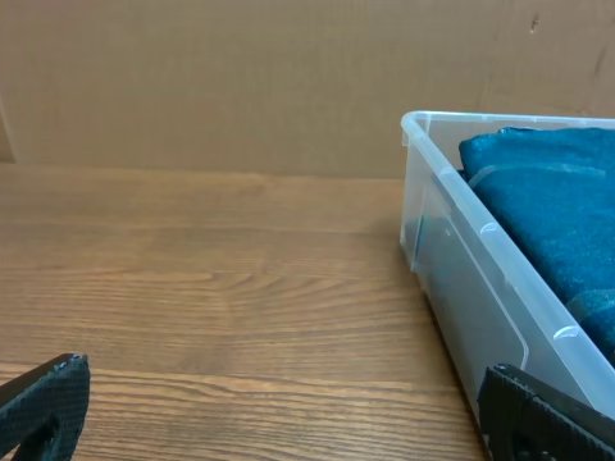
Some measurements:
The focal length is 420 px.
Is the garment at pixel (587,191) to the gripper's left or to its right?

right

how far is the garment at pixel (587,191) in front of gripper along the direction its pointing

20.0 cm

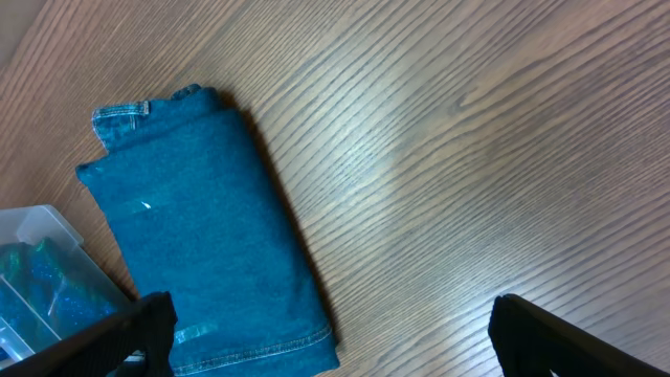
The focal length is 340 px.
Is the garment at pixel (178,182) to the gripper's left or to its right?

left

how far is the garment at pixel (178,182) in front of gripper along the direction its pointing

21.1 cm

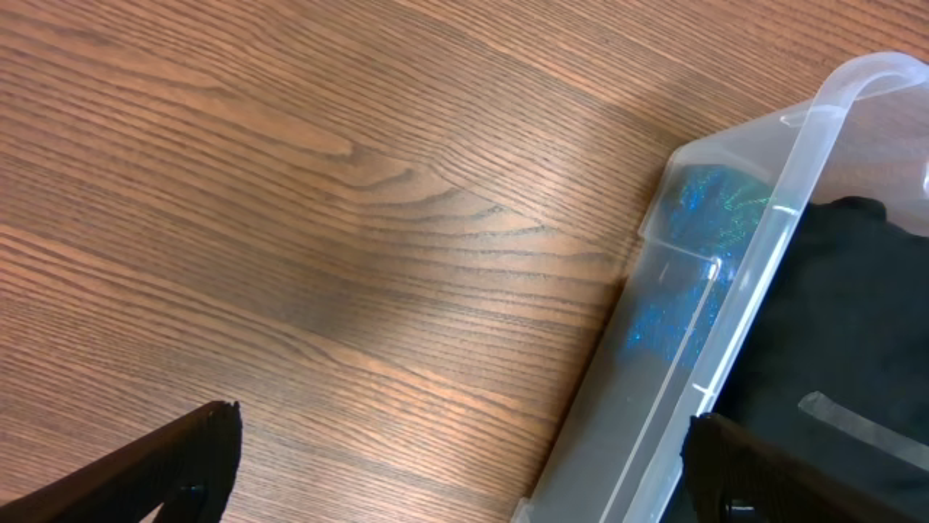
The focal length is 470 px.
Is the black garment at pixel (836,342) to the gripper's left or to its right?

right

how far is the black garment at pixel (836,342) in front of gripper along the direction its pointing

16.7 cm

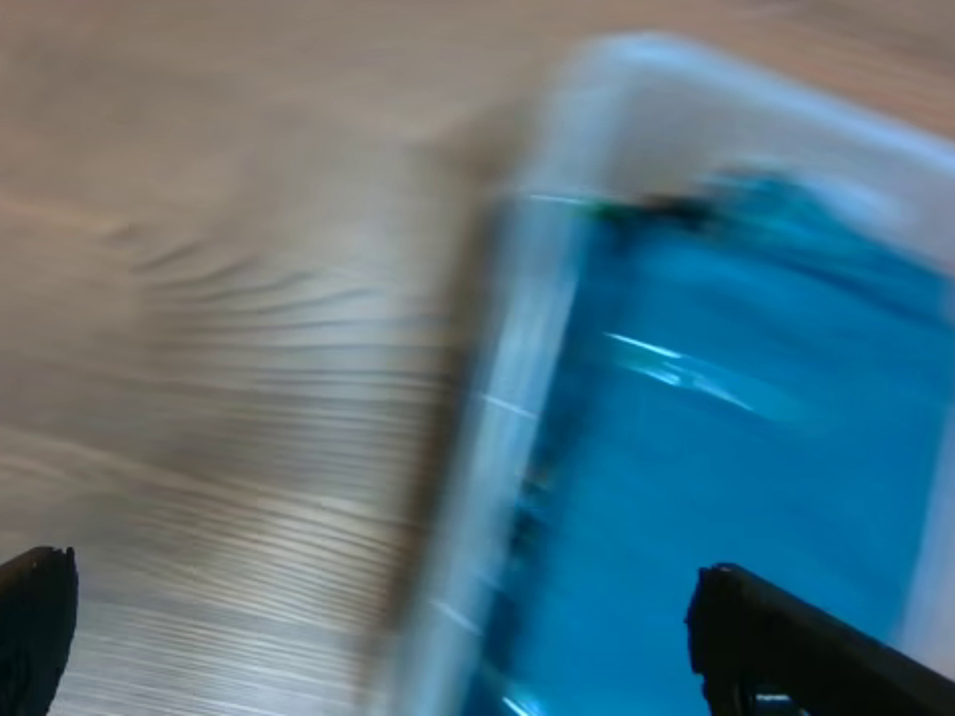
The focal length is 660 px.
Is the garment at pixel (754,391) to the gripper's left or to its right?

right

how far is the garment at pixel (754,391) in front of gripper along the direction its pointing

16.1 cm

